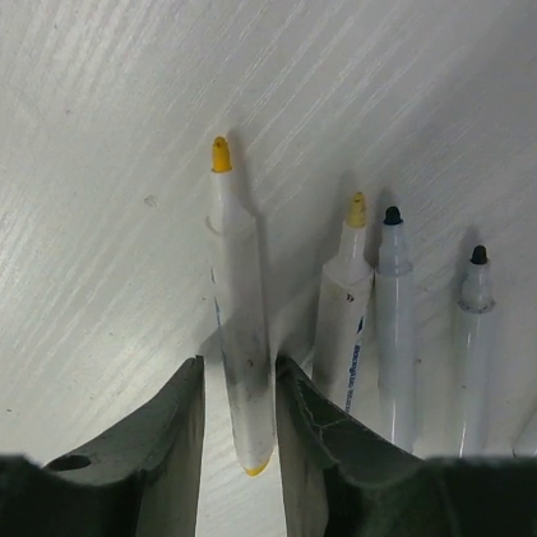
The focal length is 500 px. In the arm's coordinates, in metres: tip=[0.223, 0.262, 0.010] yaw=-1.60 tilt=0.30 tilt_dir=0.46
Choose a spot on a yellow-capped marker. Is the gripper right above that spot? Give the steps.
Yellow-capped marker: at (222, 162)
Spot straight below the gripper: (240, 364)
Error right in the image ≈ -0.003 m
Error up in the image ≈ 0.064 m
Image right, in the arm's axes = (cos(yaw), sin(yaw)) = (cos(-1.60), sin(-1.60)) = (-0.029, -1.000)
Image up, in the arm's axes = (-sin(yaw), cos(yaw)) = (1.000, -0.029)
Move = error right · image right + error up · image up = -0.003 · (-0.029, -1.000) + 0.064 · (1.000, -0.029) = (0.064, 0.001) m
Target = tip + move = (0.223, 0.262) + (0.064, 0.001) = (0.287, 0.263) m
Distance to move = √(0.064² + 0.001²) = 0.064 m
Lined up (within 0.02 m)? 0.064 ≥ 0.02, so no
